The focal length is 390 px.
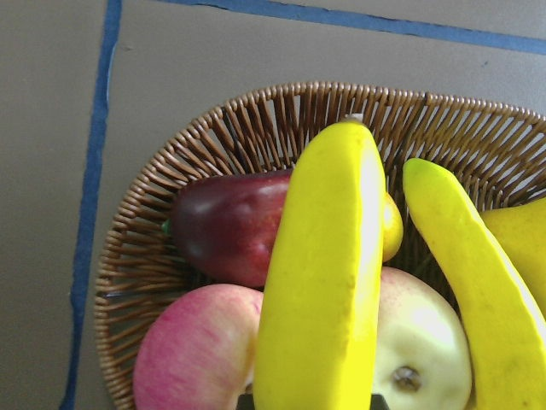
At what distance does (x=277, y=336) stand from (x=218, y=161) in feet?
0.417

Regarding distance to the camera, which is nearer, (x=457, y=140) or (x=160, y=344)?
(x=160, y=344)

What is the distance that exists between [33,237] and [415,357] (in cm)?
22.0

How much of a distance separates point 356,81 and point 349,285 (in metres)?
0.182

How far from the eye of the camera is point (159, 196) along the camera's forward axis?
0.207m

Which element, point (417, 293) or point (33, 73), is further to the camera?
point (33, 73)

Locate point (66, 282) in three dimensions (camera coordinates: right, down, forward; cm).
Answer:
(-12.5, 4.7, 23.6)

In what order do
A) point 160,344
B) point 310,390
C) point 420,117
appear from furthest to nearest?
point 420,117 > point 160,344 > point 310,390

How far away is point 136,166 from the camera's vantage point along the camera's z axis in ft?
0.793

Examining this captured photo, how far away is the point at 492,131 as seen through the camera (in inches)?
8.85

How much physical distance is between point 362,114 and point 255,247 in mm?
95

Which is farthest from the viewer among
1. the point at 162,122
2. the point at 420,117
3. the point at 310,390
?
the point at 162,122

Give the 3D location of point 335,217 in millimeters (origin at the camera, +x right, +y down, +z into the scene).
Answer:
(18, 4, 114)

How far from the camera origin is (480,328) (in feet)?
0.577

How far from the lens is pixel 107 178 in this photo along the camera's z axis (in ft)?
0.788

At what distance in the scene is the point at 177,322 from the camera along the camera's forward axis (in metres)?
0.168

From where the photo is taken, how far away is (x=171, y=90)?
0.804 feet

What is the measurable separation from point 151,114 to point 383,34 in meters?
0.158

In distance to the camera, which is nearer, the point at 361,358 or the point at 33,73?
the point at 361,358

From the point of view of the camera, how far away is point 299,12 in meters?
0.254

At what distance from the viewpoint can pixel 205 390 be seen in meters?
0.153

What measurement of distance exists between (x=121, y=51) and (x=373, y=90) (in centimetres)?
15.4

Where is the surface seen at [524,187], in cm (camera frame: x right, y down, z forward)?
(15.6, -1.0, 24.5)
